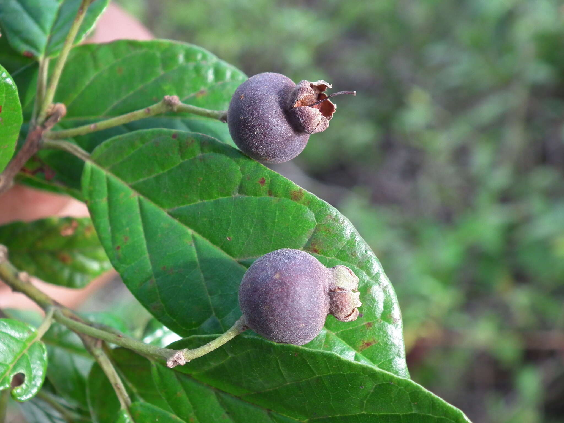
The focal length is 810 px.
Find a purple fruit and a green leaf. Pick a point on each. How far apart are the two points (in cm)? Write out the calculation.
Purple fruit: at (278, 115), depth ≈ 13.1 cm
Green leaf: at (220, 233), depth ≈ 13.5 cm
Gap in the image plane ≈ 2.1 cm
Depth gap = 13.5 − 13.1 = 0.4 cm
Distance = √(gap in the image plane² + depth gap²) = √(2.1² + 0.4²) = 2.1 cm
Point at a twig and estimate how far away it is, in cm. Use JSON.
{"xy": [138, 115], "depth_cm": 13.9}
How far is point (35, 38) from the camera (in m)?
0.155
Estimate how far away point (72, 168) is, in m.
0.161
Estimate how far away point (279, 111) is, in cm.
13.1
